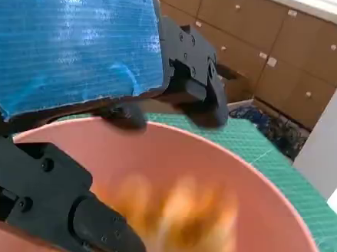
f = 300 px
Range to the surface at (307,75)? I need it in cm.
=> 155 centimetres
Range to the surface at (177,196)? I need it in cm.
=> 24 centimetres
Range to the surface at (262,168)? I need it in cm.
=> 40 centimetres
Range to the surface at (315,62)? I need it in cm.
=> 151 centimetres
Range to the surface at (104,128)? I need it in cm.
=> 23 centimetres
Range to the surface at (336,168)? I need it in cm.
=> 82 centimetres
